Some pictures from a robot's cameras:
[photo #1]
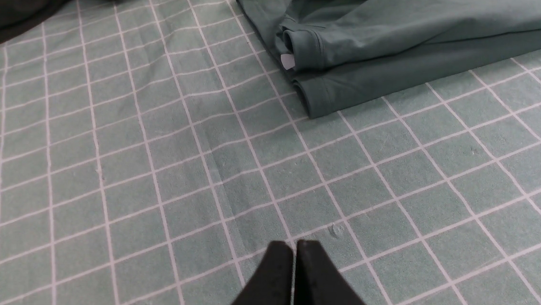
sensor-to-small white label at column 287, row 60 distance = 442 mm
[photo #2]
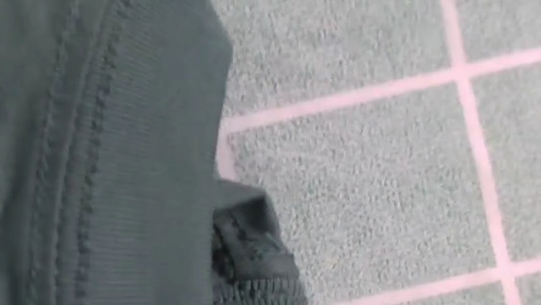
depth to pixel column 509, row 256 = 188 mm
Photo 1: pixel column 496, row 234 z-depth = 331 mm
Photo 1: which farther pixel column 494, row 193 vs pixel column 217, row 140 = pixel column 217, row 140
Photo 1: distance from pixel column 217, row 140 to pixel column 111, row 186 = 107 mm
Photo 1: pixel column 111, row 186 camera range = 410 mm
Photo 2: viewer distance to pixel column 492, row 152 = 188 mm
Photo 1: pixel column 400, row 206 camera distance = 356 mm
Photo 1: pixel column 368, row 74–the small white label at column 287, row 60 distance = 83 mm
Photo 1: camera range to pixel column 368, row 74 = 419 mm
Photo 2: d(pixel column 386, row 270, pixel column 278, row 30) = 51 mm
